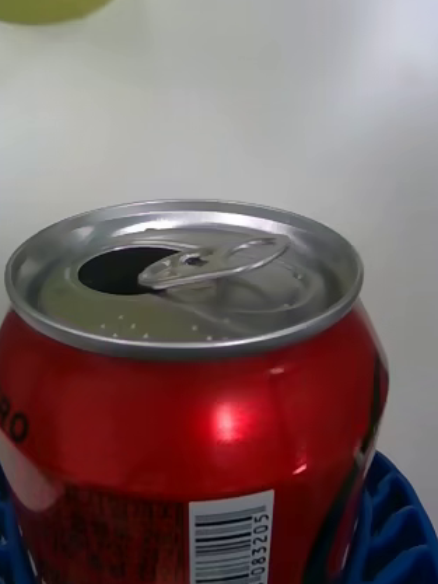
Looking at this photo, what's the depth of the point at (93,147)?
14.6 inches
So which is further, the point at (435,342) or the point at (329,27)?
the point at (329,27)
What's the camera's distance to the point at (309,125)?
16.0 inches
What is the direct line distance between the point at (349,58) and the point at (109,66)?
7.4 inches
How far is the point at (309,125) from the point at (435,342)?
7.0 inches
